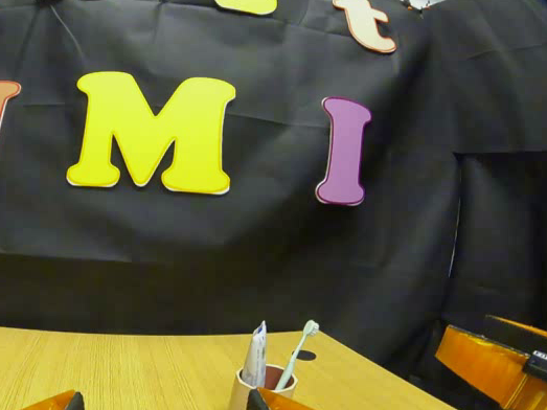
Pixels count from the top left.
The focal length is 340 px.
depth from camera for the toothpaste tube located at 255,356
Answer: 32.5 cm
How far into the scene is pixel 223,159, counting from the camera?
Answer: 60.8 cm
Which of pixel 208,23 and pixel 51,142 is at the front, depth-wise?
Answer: pixel 51,142
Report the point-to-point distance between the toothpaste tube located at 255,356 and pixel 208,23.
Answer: 68.4 cm
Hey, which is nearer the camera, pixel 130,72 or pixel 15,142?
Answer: pixel 15,142
